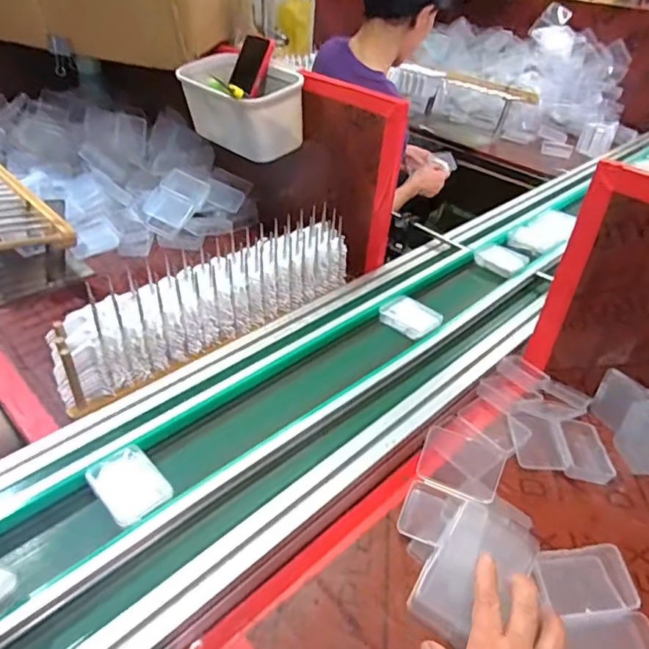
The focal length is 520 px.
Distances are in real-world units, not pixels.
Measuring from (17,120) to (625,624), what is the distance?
4.605ft

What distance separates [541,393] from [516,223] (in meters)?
0.465

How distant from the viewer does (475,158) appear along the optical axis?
55.50 inches

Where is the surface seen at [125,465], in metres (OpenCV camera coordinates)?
(-0.212, 0.150, 0.556)

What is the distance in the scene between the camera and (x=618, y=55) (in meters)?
1.628

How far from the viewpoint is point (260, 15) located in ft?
5.748

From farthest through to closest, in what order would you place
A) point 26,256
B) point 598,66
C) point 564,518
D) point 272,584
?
point 598,66, point 26,256, point 564,518, point 272,584

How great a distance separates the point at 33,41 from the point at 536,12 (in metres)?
1.556

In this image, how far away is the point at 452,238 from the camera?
103.7 centimetres

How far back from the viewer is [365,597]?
52.5 centimetres

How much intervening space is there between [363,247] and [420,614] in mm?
588

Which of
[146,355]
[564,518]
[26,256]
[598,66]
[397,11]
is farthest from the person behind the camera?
[598,66]

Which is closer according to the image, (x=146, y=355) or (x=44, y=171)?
(x=146, y=355)

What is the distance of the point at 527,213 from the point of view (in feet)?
3.727

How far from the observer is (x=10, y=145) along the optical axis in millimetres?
1163

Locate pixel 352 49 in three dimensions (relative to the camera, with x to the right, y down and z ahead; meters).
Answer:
(0.061, -0.590, 1.123)

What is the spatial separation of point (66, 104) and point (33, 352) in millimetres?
661

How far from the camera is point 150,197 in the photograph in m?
1.054

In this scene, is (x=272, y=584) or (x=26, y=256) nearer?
(x=272, y=584)

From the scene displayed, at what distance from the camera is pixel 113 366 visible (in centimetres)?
67.5

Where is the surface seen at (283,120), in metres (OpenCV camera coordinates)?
(-0.068, -0.341, 0.872)

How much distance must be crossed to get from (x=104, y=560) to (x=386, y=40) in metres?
1.077

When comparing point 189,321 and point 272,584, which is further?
point 189,321
